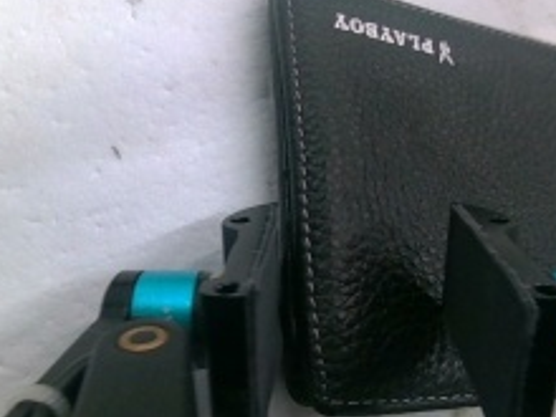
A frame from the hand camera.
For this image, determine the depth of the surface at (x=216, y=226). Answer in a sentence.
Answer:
The surface at (x=216, y=226) is at a depth of 110 mm.
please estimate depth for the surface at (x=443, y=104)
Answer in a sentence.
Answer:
In this image, the depth of the surface at (x=443, y=104) is roughly 123 mm.
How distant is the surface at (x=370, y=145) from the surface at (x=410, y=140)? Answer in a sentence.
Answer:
The 3D distance between the surface at (x=410, y=140) and the surface at (x=370, y=145) comes to 12 mm.
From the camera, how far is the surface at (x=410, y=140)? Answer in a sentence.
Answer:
The camera sees the surface at (x=410, y=140) at a depth of 113 mm.
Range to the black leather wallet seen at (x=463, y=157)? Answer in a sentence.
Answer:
From the viewpoint of this photo, the black leather wallet seen at (x=463, y=157) is 119 mm away.
